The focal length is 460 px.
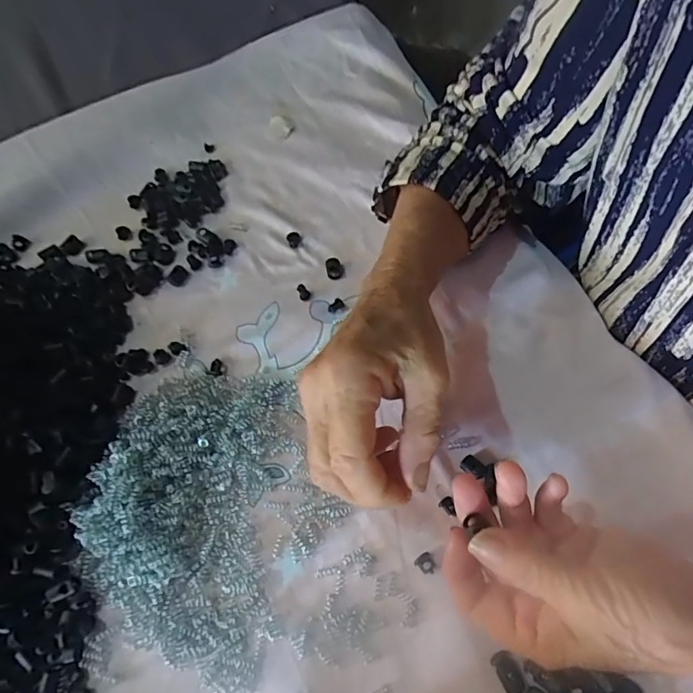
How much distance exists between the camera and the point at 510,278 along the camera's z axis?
13.01 inches

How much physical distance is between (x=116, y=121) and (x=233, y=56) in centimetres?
12.1

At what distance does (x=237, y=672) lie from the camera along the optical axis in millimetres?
241

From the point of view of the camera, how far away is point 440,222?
11.16 inches

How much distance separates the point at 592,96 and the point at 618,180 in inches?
1.80

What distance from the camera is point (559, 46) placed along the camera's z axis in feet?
0.808

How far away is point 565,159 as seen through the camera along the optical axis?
0.294 metres

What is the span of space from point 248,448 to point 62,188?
0.280m

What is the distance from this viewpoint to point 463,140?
0.310 meters

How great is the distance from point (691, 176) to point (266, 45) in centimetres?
39.5

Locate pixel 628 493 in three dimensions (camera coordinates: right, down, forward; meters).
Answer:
(0.164, 0.085, 0.235)

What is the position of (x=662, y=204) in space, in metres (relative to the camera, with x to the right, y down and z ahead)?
(0.173, -0.076, 0.238)

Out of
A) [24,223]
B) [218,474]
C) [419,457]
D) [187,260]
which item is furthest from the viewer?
[24,223]

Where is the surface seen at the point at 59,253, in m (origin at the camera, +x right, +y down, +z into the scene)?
(-0.215, -0.066, 0.416)

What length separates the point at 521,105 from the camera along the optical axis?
286 millimetres

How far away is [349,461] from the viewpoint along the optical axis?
0.651 feet

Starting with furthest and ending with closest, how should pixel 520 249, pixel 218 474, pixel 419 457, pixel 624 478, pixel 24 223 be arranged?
pixel 24 223
pixel 520 249
pixel 218 474
pixel 624 478
pixel 419 457

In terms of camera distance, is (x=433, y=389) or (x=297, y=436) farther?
(x=297, y=436)

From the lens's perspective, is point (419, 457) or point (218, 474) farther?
point (218, 474)

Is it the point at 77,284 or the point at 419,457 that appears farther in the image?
the point at 77,284

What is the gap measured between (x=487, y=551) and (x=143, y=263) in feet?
1.094

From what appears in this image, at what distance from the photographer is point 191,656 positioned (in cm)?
25.1

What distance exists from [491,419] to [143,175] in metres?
0.353
